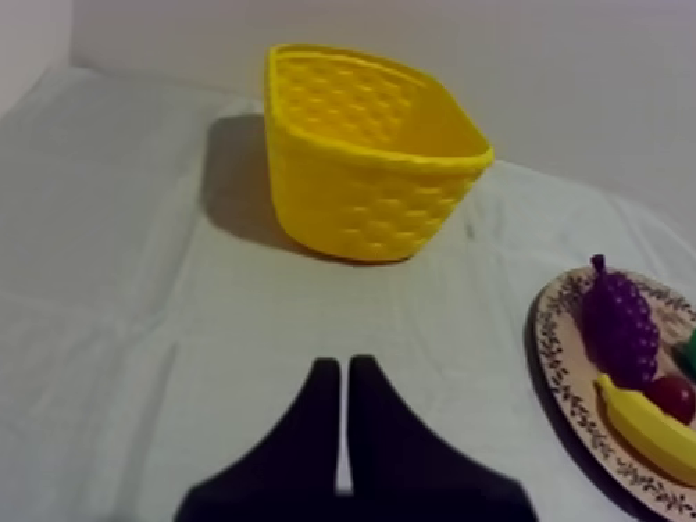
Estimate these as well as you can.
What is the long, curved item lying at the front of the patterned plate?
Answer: A toy banana
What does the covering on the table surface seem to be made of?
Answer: White fabric
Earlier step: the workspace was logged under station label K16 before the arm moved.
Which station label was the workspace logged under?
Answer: The workspace was logged under station label K16.
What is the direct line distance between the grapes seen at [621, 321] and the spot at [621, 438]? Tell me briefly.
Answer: Estimated: 107 mm.
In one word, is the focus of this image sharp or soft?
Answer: Soft
